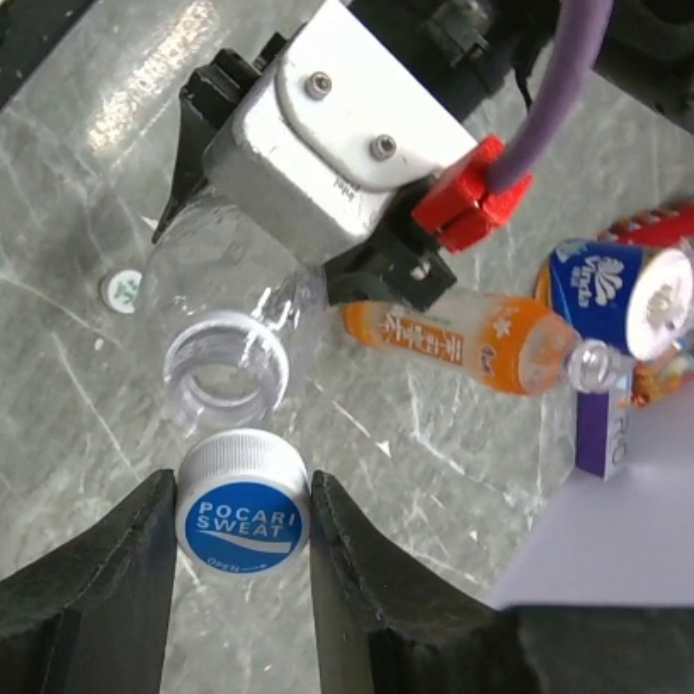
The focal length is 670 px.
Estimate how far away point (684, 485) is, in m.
0.741
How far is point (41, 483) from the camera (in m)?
0.463
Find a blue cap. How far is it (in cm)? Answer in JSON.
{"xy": [240, 519], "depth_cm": 13.5}
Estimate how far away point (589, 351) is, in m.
0.390
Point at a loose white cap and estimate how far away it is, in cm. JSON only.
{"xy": [119, 293], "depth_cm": 44.7}
